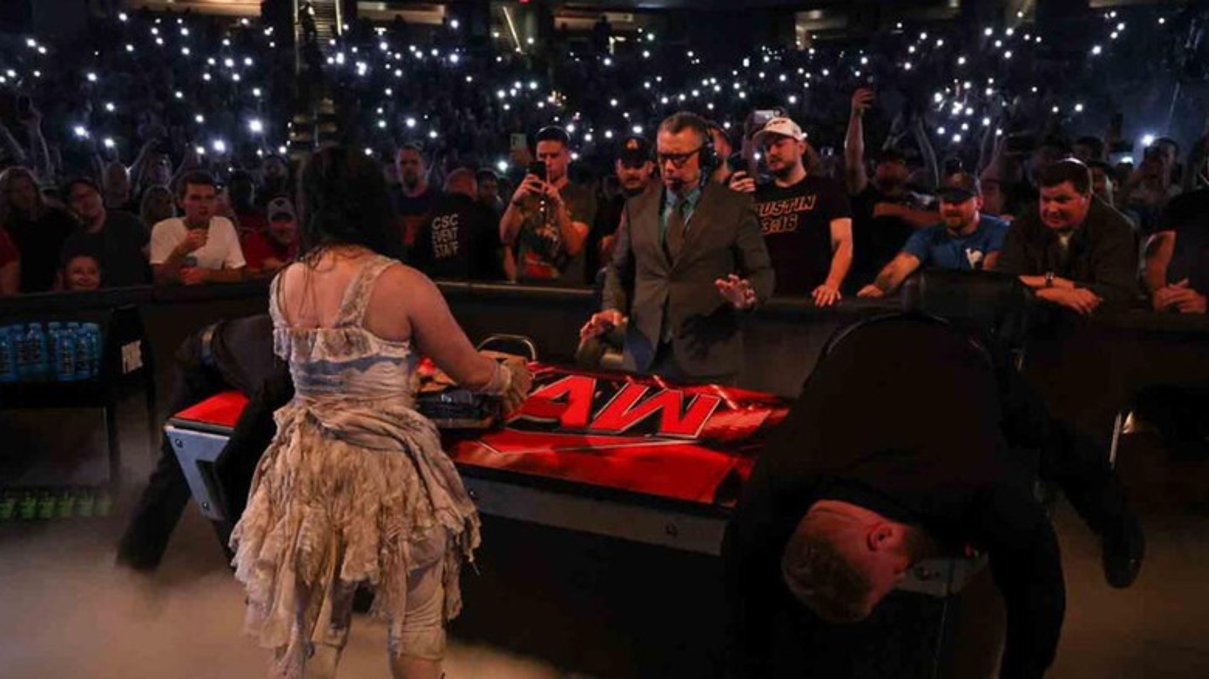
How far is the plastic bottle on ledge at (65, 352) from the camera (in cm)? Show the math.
Edges: (63, 324), (68, 381)
Physical size ~ 29.4 cm
Size in pixels = sqrt((68 - 63)**2 + (381 - 324)**2) = 57 px
Focal length ~ 890 px
Distance from the camera = focal length * physical size / size in pixels = 890 * 29.4 / 57 = 459.1 cm
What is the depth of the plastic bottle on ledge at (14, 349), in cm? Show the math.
Edges: (13, 323), (13, 383)
Physical size ~ 29.7 cm
Size in pixels = 383 - 323 = 60 px
Distance from the camera = focal length * physical size / size in pixels = 890 * 29.7 / 60 = 440.6 cm
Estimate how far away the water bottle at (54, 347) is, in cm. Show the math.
Edges: (53, 321), (52, 380)
Physical size ~ 30.1 cm
Size in pixels = sqrt((53 - 52)**2 + (380 - 321)**2) = 59 px
Distance from the camera = focal length * physical size / size in pixels = 890 * 30.1 / 59 = 454.1 cm
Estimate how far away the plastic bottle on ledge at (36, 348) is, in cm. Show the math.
Edges: (35, 322), (38, 380)
Physical size ~ 29.4 cm
Size in pixels = sqrt((38 - 35)**2 + (380 - 322)**2) = 58 px
Distance from the camera = focal length * physical size / size in pixels = 890 * 29.4 / 58 = 451.1 cm
